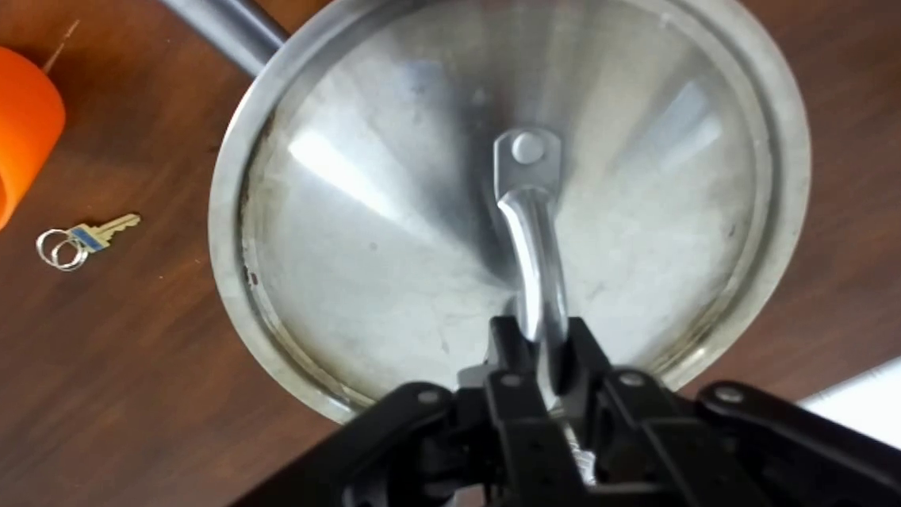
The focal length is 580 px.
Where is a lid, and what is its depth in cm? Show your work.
Pixel: (365, 264)
Opposite edges: (210, 210), (804, 210)
Span in the image = 804 - 210 = 594 px
Real span: about 17.7 cm
Depth = focal length * real span / span in the image = 580 * 17.7 / 594 = 17.3 cm
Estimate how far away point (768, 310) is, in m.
0.44
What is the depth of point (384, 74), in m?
0.15
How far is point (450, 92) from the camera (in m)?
0.15
